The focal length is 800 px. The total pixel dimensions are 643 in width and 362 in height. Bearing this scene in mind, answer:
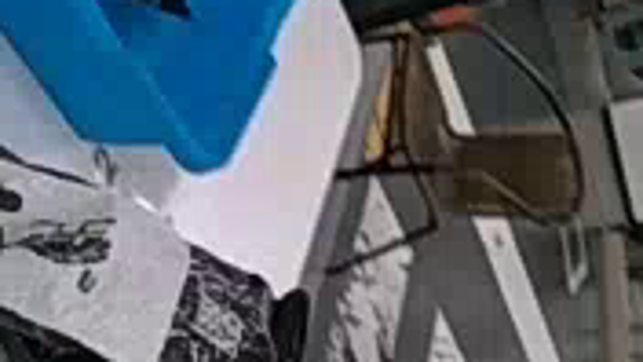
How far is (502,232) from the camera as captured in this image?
4.610m

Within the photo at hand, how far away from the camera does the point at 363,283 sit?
8.796 ft

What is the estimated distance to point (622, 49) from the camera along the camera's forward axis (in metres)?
8.783

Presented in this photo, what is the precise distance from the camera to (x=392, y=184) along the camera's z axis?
3.120 meters

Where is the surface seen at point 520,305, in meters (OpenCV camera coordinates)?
(1.147, 0.735, 4.699)

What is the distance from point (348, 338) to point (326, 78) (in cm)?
185.4

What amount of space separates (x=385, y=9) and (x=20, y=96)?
132.1 cm

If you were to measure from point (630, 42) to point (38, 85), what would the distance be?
358.28 inches

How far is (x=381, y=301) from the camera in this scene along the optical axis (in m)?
2.781

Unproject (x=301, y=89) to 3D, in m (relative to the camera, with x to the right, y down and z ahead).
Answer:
(-0.019, -0.074, 0.675)

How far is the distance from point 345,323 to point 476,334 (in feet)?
4.767

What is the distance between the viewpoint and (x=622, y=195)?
871.5 cm

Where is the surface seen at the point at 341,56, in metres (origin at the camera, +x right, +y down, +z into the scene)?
(0.016, -0.115, 0.771)

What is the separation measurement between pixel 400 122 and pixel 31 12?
168.6 cm

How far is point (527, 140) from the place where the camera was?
7.415ft

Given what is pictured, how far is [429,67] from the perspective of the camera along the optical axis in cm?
222.0

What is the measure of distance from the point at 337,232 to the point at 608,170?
22.574ft

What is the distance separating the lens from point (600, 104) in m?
8.841
